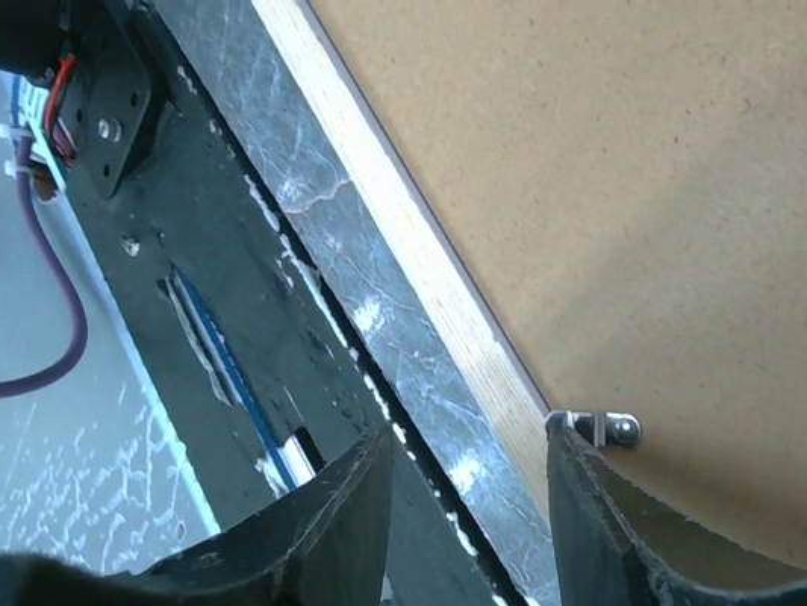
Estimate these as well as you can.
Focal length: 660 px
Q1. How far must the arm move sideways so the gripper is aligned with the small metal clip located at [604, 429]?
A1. Right by 3.2 centimeters.

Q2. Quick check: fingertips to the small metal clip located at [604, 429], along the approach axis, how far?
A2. 0.5 centimeters.

